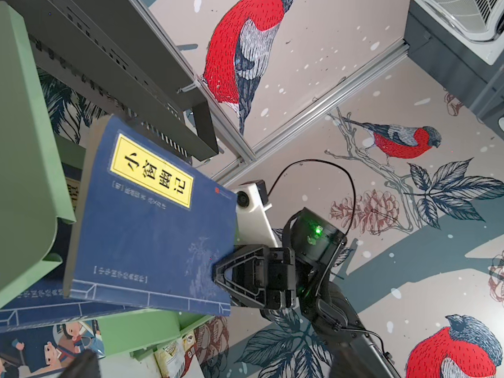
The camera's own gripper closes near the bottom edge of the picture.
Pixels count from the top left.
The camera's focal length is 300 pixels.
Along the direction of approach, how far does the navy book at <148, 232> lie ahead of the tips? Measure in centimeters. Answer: About 14.2 centimeters
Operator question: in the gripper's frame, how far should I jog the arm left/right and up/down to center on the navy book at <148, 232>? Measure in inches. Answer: Left by 2.0 inches, down by 2.0 inches
